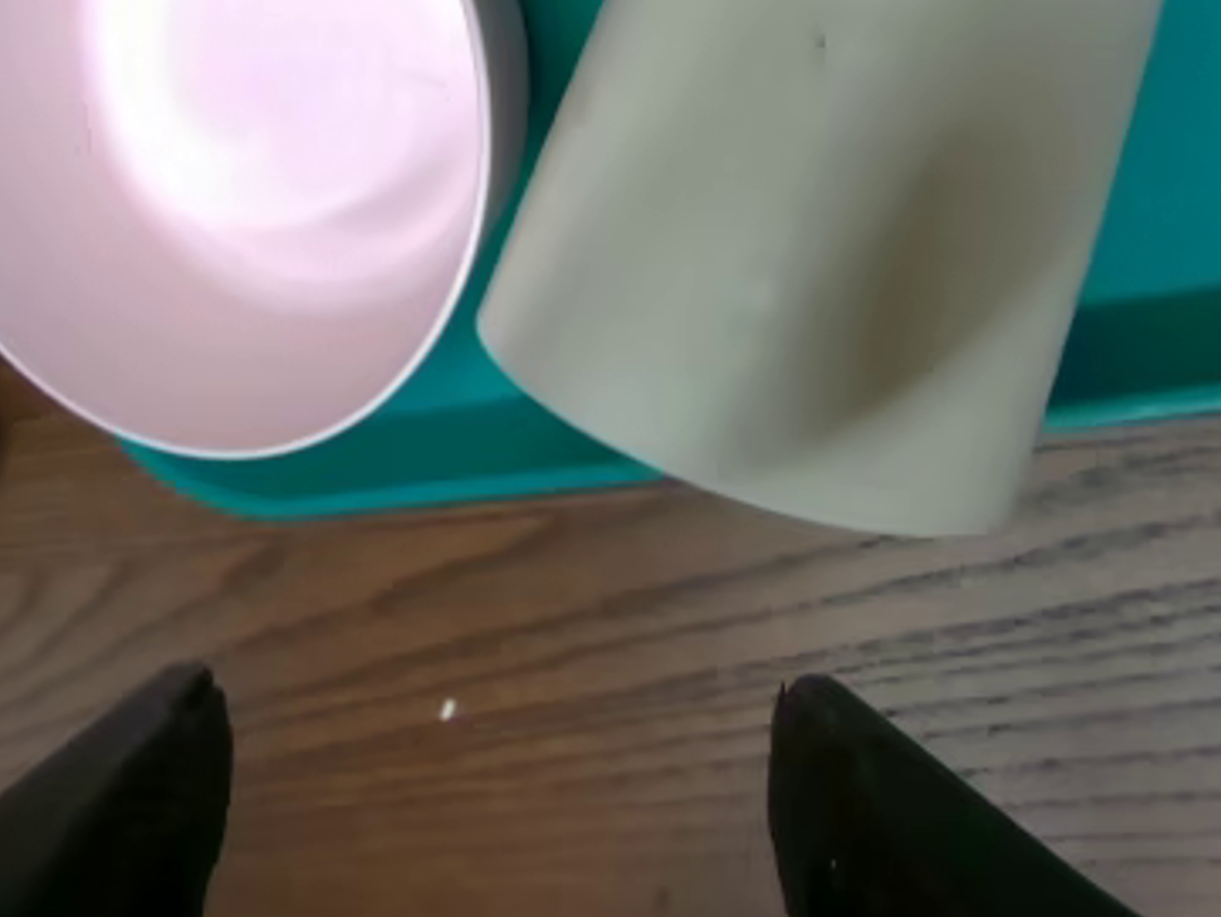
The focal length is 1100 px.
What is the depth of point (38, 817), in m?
0.066
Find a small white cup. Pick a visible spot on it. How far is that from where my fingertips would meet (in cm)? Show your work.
Where the fingertips would meet: pixel (492, 724), depth ≈ 9.5 cm
Small white cup: pixel (840, 130), depth ≈ 11.7 cm
Ahead = object depth - fingertip depth = 11.7 - 9.5 = 2.2 cm
Right of the fingertips ≈ 3.7 cm
Down from the fingertips ≈ -5.5 cm
Distance = √(ahead² + right² + down²) = √(2.2² + 3.7² + (-5.5)²) = 7.0 cm
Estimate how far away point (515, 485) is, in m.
0.204
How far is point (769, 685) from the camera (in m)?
0.220
